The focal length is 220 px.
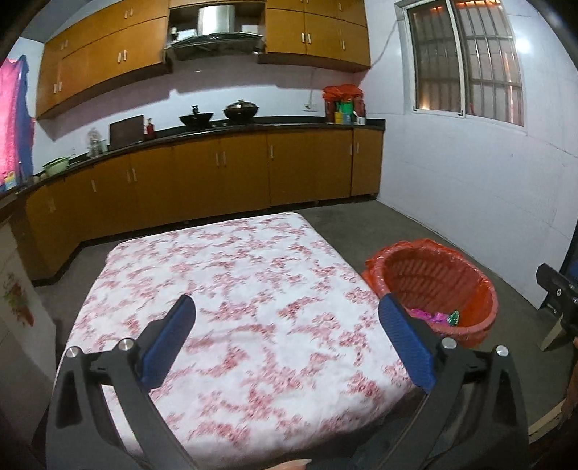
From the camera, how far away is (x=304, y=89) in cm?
201.6

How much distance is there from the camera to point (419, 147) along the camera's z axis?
5.041 ft

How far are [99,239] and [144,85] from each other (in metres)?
1.54

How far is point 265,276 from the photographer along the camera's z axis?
0.39 meters

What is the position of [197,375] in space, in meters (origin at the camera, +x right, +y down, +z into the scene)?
(-0.109, 0.168, 0.212)

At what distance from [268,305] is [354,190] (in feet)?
6.45

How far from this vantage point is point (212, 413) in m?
0.17

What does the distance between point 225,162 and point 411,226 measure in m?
1.61

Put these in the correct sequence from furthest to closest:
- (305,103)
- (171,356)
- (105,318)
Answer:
1. (305,103)
2. (105,318)
3. (171,356)

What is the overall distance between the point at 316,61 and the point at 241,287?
90.68 inches

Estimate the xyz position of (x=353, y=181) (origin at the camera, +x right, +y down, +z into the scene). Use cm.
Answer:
(62.6, -51.7, 204.9)

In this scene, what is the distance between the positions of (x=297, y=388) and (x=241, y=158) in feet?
5.49

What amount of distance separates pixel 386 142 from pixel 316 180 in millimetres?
830

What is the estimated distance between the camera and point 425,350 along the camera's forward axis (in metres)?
0.06

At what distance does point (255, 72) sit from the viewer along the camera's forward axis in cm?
179.2

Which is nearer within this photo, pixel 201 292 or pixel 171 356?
pixel 171 356

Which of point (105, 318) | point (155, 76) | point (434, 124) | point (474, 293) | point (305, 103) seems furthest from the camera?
point (305, 103)

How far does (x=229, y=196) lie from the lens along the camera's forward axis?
174.4 centimetres

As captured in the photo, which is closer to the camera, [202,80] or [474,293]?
[474,293]

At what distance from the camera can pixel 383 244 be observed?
1451 millimetres

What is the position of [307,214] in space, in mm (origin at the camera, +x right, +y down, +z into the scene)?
(162, -173, 1911)

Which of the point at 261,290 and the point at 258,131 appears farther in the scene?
the point at 258,131

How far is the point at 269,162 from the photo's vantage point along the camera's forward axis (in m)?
1.72
